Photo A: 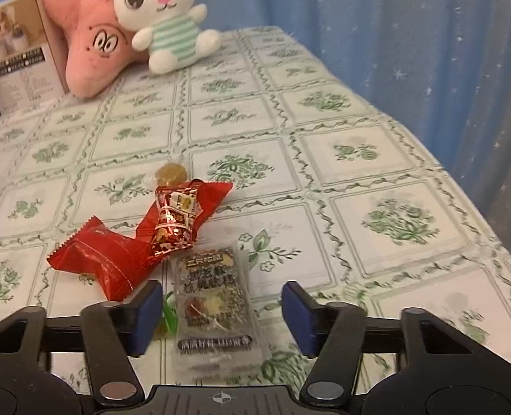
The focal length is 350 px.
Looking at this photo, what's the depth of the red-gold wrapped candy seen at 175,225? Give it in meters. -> 0.208 metres.
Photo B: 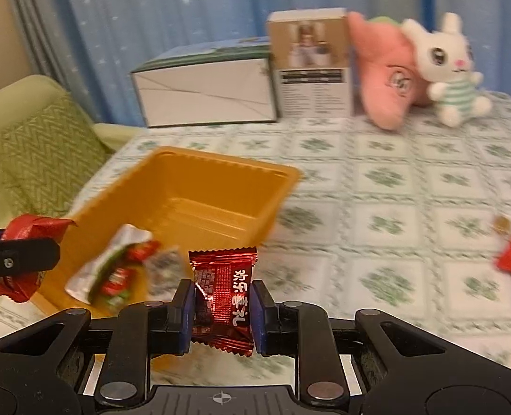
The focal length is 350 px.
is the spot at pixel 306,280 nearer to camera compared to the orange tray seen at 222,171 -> yes
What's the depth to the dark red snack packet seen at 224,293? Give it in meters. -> About 0.138 metres.
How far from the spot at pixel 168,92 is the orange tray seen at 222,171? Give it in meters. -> approx 0.304 metres
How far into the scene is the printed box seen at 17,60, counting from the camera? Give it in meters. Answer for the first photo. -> 0.427 metres from the camera.
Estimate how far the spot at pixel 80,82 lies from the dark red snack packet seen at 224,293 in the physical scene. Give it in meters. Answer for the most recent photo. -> Approximately 1.470 metres.
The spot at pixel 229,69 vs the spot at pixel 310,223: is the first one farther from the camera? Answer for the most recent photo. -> yes
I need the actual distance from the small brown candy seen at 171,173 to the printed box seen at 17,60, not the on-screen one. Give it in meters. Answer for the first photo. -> My estimate is 0.391 metres.
